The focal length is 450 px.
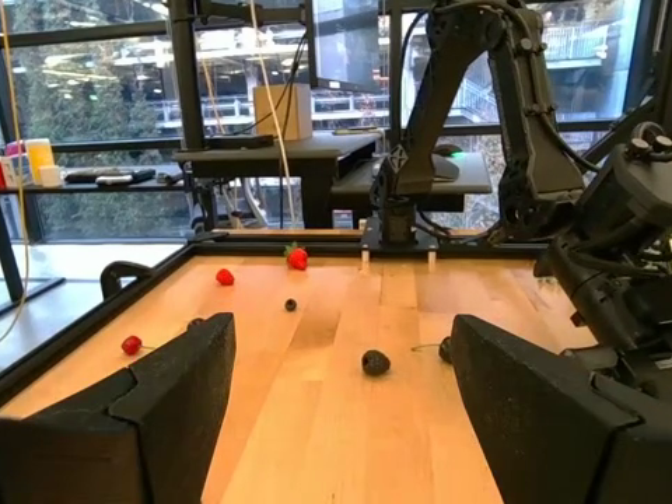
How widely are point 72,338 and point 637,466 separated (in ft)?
1.79

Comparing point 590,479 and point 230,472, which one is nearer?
point 590,479

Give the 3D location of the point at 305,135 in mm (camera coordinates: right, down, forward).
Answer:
(-86, -326, 1269)

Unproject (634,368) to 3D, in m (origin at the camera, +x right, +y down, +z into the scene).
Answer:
(0.208, 0.082, 0.328)

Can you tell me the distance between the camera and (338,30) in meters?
1.03

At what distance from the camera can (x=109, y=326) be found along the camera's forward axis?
0.53 meters

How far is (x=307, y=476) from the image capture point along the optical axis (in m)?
0.31

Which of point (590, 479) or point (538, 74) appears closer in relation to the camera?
point (590, 479)

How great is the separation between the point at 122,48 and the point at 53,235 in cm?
142.9

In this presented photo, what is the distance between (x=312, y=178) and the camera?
1.08 meters

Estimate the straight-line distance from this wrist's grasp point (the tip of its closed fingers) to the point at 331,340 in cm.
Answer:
39.7

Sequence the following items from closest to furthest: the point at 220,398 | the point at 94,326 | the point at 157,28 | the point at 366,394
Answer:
1. the point at 220,398
2. the point at 366,394
3. the point at 94,326
4. the point at 157,28

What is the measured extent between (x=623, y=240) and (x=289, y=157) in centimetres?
81.0

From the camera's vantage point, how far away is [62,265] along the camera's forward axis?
2.87 metres

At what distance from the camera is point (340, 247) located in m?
0.77

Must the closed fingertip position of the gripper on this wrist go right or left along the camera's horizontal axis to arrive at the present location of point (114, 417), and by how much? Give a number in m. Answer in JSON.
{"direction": "left", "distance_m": 0.032}

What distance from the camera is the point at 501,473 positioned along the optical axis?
0.284ft

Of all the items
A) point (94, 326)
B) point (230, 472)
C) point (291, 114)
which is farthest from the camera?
point (291, 114)

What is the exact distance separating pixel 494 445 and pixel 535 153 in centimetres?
40.6

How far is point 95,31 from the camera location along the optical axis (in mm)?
2840

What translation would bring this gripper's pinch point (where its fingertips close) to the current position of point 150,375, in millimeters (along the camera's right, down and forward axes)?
(-32, 0, -40)

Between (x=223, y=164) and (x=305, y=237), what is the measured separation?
421 millimetres

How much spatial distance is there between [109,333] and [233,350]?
0.48 m

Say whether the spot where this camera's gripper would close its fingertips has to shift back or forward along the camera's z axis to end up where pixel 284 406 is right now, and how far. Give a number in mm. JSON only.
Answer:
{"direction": "forward", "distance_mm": 279}

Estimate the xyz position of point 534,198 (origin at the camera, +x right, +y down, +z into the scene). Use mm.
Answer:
(180, -49, 426)

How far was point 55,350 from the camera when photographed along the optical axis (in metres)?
0.46

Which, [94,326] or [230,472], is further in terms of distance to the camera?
[94,326]
